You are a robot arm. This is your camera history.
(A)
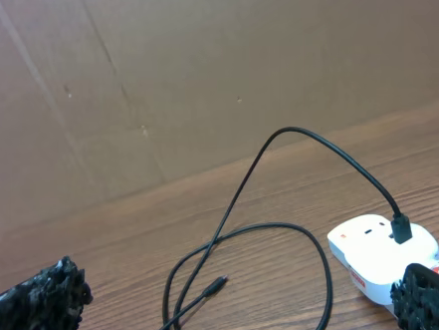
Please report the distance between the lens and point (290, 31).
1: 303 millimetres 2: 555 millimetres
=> 2
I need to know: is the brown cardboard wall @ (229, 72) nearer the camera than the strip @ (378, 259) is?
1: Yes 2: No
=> 2
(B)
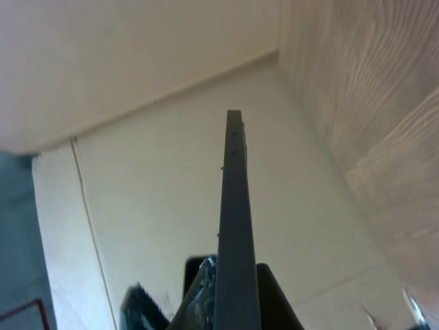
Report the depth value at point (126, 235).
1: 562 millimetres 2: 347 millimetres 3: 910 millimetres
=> 3
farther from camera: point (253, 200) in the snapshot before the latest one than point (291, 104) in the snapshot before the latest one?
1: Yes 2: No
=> 2
